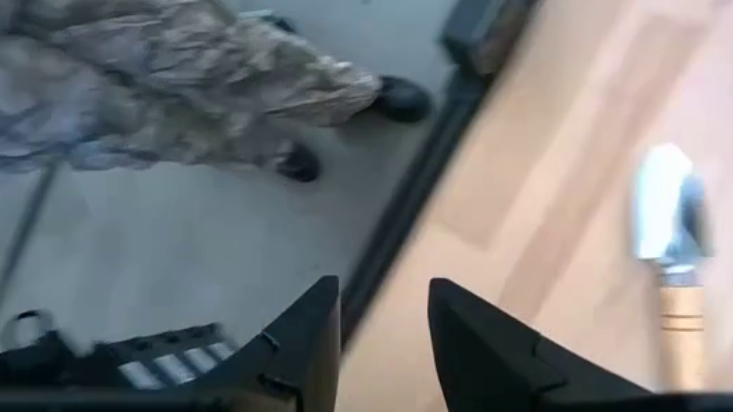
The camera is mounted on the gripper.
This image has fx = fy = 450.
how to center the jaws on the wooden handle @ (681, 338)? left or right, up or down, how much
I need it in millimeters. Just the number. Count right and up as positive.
[+180, -95]
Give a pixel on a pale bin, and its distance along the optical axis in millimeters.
no pale bin in this image
